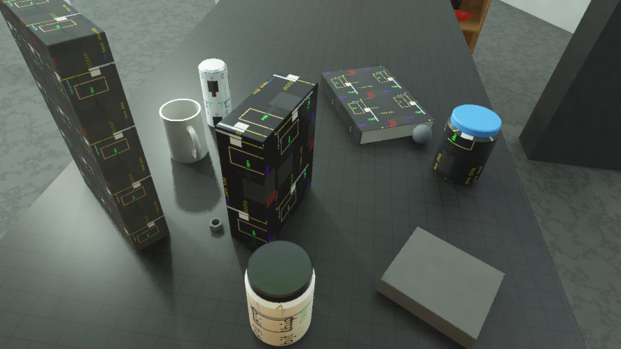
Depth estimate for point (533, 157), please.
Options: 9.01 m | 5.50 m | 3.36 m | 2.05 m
2.05 m
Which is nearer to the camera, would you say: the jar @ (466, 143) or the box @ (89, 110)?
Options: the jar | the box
the box
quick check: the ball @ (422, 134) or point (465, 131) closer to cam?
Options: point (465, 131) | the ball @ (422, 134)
point (465, 131)
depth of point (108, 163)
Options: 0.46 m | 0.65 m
0.46 m
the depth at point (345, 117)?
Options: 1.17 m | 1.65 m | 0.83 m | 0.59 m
0.83 m
